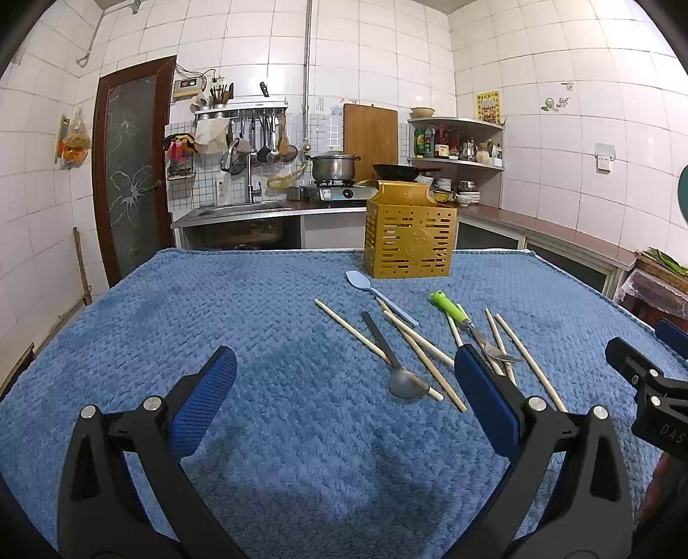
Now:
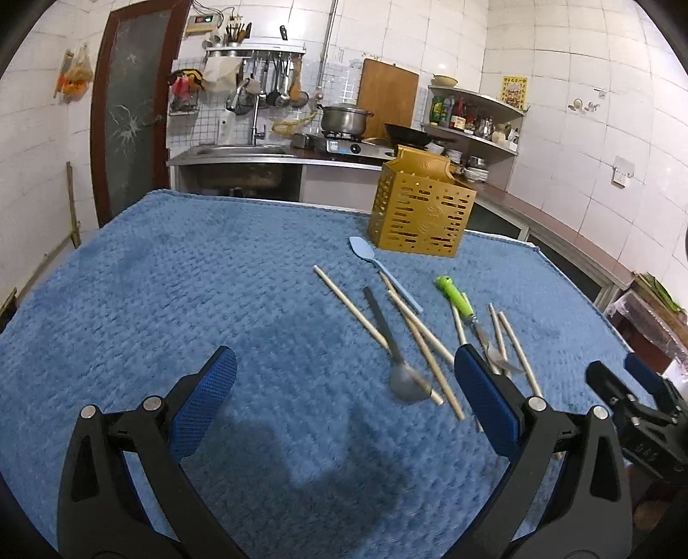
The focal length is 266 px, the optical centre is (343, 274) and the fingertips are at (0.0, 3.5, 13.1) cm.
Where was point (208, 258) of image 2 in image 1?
[219, 303]
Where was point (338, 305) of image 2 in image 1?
[338, 328]
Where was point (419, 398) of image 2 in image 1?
[419, 396]
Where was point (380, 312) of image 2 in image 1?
[378, 330]
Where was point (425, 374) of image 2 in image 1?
[424, 376]
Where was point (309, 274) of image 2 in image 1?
[311, 307]
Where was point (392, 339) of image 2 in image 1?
[390, 351]
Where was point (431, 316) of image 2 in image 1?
[428, 327]
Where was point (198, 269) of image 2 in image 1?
[210, 312]
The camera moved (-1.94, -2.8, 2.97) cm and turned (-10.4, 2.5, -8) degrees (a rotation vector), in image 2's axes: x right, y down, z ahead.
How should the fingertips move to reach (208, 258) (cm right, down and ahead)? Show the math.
In image 1: (219, 303)
Lens distortion: too large to triangulate
Depth by eye ≈ 32.1 cm
Right of the camera ≈ -17.9 cm
Down from the camera ≈ -2.1 cm
Offset = (right, down, depth) - fingertips = (-17.9, -2.1, 32.1) - (0.0, 3.5, 13.1) = (-17.9, -5.6, 19.0) cm
Would the fingertips close on that exact spot? no
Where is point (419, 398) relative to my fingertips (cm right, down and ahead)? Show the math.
In image 1: (419, 396)
Lens distortion: large, but it has little effect on this depth
Corrected for the turn = (419, 396) rotated by (10.4, -2.5, 8) degrees = (389, 348)
Shift in y = 348 - 398 = -50 px
Pixels from centre = 348 - 274 = 74 px
Depth = (focal length × move down - pixels from centre × move ahead) / shift = (266 × (-2.8) - 74 × 2.97) / (-50) = (-744.8 - 219.78) / (-50) = -964.58 / (-50) = 19.3 cm
Right of the camera ≈ 6.2 cm
Down from the camera ≈ 10.1 cm
Offset = (right, down, depth) - fingertips = (6.2, 10.1, 19.3) - (0.0, 3.5, 13.1) = (6.2, 6.6, 6.2) cm
Would the fingertips close on that exact spot? no
